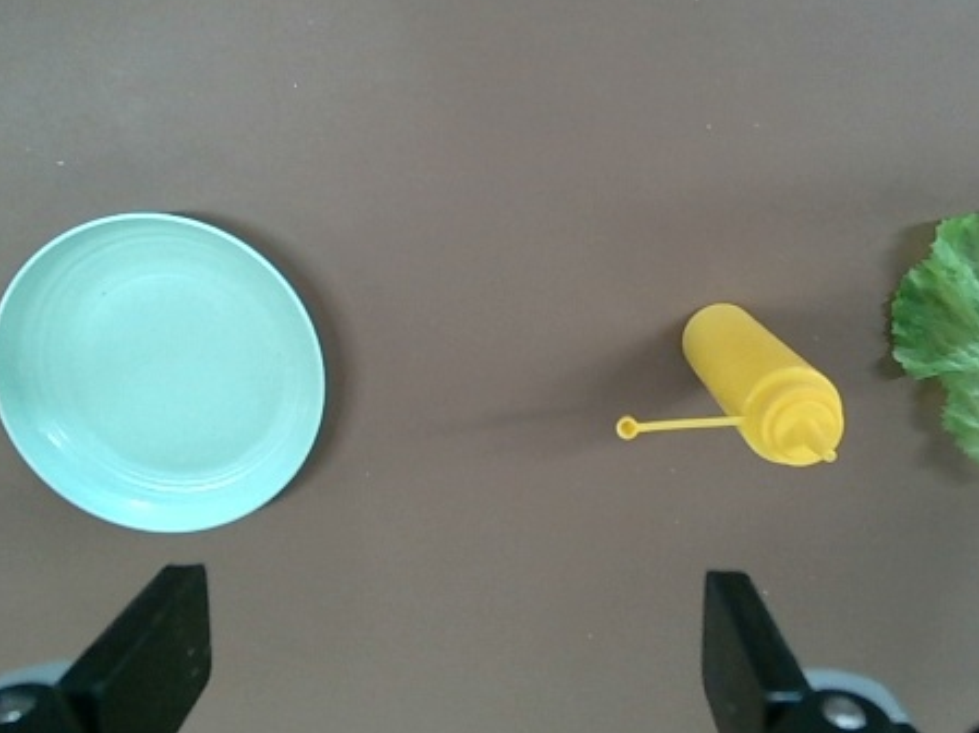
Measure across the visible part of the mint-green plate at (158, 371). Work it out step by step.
Actual span ≈ 19.8 cm
Opposite edges: (156, 214), (156, 531)
Span in pixels = 531 - 214 = 317 px
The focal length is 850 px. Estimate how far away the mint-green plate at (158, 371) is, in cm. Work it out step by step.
Distance = focal length × actual span / span in pixels = 850 × 19.8 / 317 = 53.1 cm
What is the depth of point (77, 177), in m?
0.50
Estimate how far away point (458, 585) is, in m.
0.56
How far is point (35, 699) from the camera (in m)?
0.11
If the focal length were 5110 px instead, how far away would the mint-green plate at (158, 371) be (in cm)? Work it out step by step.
Distance = focal length × actual span / span in pixels = 5110 × 19.8 / 317 = 319.2 cm
